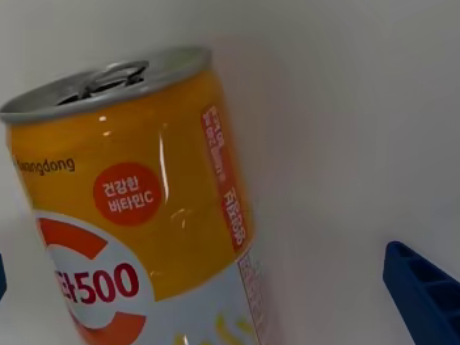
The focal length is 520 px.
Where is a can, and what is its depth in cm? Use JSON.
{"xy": [168, 297], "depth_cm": 11.0}
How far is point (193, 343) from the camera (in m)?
0.113
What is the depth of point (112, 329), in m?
0.114
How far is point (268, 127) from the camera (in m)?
0.145
